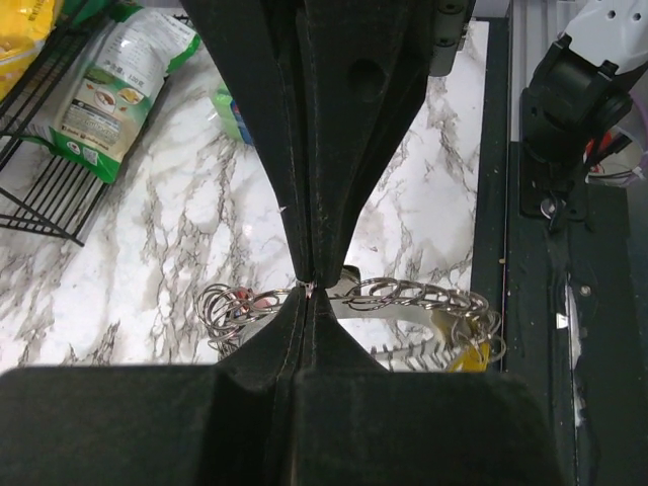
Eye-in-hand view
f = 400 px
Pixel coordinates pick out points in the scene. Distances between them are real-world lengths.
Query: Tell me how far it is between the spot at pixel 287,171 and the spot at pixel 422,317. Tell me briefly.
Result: My estimate is 10.2 cm.
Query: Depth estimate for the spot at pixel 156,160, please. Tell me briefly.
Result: About 54.7 cm.
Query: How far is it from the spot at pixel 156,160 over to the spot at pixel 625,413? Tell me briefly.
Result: I'd say 60.5 cm.
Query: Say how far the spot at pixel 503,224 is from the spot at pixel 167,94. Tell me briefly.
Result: Just about 51.5 cm.
